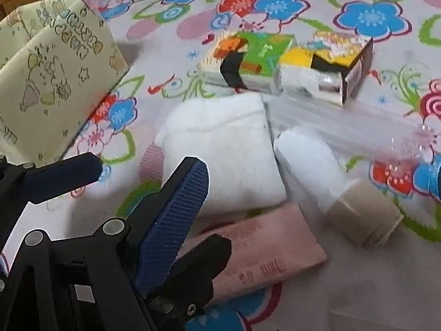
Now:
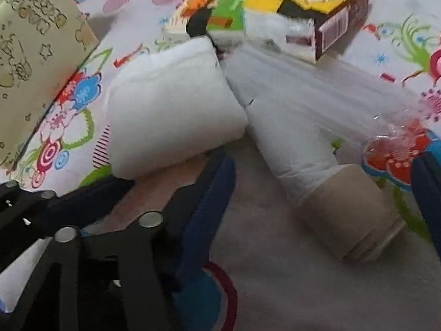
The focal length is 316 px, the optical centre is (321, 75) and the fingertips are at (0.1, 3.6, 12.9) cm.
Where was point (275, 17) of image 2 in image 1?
[309, 71]
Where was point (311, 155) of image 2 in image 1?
[334, 173]
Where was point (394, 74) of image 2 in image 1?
[392, 113]
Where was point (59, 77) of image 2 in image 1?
[94, 98]
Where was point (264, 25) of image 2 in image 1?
[298, 77]
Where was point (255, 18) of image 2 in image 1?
[291, 71]
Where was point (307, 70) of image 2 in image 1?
[332, 110]
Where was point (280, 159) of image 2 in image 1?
[312, 175]
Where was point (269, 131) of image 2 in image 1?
[299, 156]
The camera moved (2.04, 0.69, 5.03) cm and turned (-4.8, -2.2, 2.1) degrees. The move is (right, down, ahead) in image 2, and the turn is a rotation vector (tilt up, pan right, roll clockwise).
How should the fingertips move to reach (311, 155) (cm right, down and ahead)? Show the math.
In image 1: (334, 173)
Lens distortion: small
With the camera's turn undone = (334, 173) rotated by (4.8, 2.2, -2.1) degrees = (349, 144)
Shift in x = 349 - 311 = 38 px
Pixels from centre = 349 - 321 = 28 px
Depth = (focal length * move right - pixels from centre * move ahead) / shift = (316 * 2.04 - 28 * 5.03) / 38 = (644.64 - 140.84) / 38 = 503.8 / 38 = 13.3 cm
Right of the camera = (x - centre x) * depth / focal length = (311 - 321) * 13.3 / 316 = -0.4 cm
Down from the camera = (y - centre y) * depth / focal length = (155 - 75) * 13.3 / 316 = 3.4 cm
From the fingertips = (right, down, depth) - fingertips = (-0.4, 3.4, 13.3) - (0.1, 3.6, 12.9) = (-0.5, -0.2, 0.4) cm
If I closed now, would that point be between the fingertips? yes
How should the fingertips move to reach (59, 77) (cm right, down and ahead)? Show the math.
In image 1: (94, 98)
Lens distortion: too large to triangulate
Depth by eye ~ 20.3 cm
Right of the camera ~ -22.8 cm
Down from the camera ~ 0.2 cm
From the fingertips = (right, down, depth) - fingertips = (-22.8, 0.2, 20.3) - (0.1, 3.6, 12.9) = (-22.9, -3.4, 7.4) cm
If I closed now, would that point be between the fingertips? no
